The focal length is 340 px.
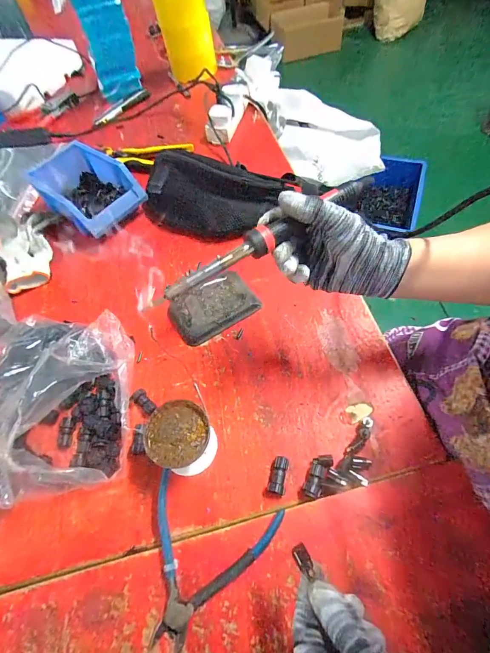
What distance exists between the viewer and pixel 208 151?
0.69 metres

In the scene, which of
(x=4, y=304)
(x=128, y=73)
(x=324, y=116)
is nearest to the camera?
(x=4, y=304)

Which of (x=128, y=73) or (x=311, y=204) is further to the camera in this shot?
(x=128, y=73)

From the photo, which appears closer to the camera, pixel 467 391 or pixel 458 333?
pixel 467 391

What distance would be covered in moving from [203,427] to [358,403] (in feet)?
0.63

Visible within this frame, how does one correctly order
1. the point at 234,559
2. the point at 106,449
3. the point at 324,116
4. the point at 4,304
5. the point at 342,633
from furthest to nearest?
the point at 324,116 > the point at 4,304 > the point at 106,449 > the point at 234,559 > the point at 342,633

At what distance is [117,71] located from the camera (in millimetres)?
769

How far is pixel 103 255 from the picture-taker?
0.56 meters

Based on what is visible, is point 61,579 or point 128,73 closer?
point 61,579

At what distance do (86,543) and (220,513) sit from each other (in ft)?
0.48

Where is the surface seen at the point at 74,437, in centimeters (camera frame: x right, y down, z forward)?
(-21.2, 13.8, 41.6)

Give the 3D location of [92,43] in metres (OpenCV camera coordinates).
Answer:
(-0.331, -0.614, 0.727)

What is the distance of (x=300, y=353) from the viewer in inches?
17.56

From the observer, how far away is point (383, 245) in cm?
30.1

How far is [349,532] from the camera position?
1.105ft

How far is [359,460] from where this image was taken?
368 millimetres

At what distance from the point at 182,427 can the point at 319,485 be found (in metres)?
0.16

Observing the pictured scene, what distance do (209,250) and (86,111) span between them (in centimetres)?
61.4

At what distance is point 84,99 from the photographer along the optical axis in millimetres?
846

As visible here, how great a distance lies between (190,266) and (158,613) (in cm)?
43.2

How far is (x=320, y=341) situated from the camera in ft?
1.49

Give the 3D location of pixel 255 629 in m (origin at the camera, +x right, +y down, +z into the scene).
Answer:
(0.009, 0.273, 0.301)

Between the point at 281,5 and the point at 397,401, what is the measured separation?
9.080 feet
